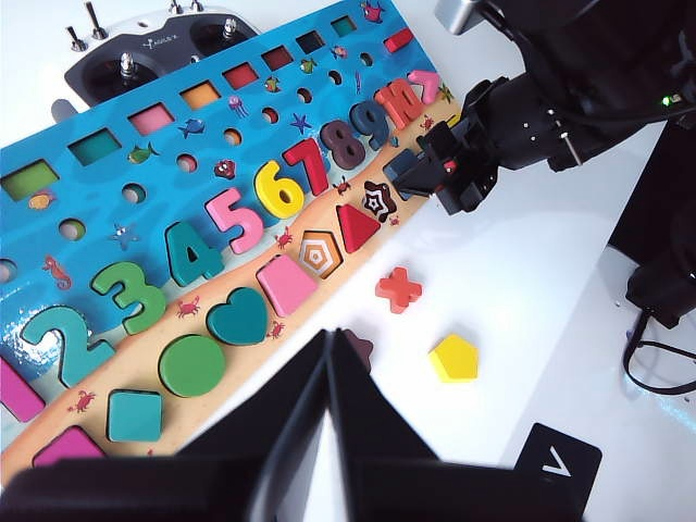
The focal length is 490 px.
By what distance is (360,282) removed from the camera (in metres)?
0.360

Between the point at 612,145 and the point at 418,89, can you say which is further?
the point at 418,89

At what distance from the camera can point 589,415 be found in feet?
1.360

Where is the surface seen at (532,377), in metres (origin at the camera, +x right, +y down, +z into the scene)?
(0.139, 0.090, 0.387)

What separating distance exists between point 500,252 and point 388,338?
138 mm

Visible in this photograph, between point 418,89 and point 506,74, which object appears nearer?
point 418,89

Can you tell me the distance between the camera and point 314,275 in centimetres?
34.0

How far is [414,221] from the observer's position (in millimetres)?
401

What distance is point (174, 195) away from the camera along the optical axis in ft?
0.978

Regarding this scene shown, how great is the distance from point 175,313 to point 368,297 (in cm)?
13.5

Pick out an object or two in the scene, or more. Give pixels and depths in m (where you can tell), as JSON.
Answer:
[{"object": "remote controller", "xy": [152, 56], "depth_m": 0.337}, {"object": "brown star block", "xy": [361, 350]}]

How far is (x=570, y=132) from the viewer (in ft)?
0.940

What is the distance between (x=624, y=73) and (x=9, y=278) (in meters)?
0.319

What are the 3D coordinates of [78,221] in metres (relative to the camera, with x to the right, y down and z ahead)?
(-0.149, -0.022, 0.266)

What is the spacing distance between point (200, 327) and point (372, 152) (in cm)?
19.5

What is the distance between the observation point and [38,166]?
0.261 metres

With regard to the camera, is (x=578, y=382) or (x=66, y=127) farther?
(x=578, y=382)

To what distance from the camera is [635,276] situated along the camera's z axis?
487 millimetres
